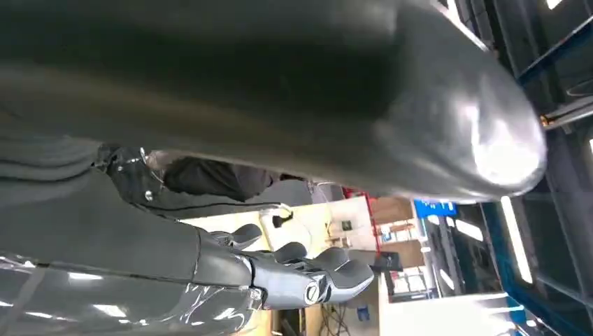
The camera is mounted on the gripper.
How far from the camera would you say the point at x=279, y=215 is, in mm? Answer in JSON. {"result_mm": 825}
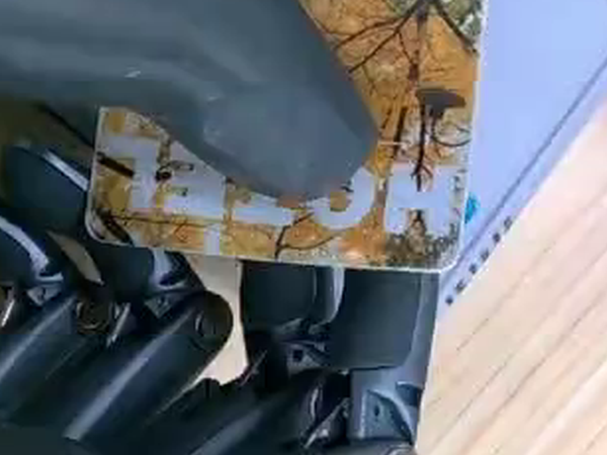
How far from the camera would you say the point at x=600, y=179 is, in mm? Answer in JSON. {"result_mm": 207}
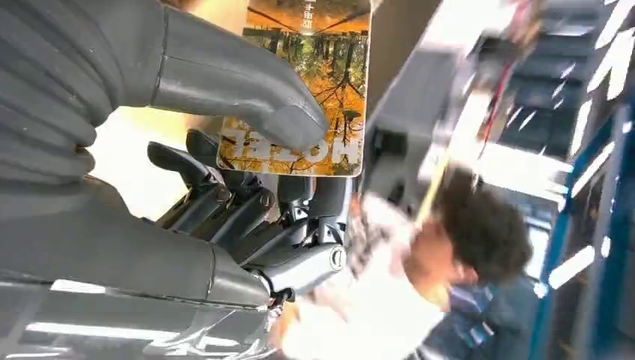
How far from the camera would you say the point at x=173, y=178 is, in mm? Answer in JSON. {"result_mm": 461}
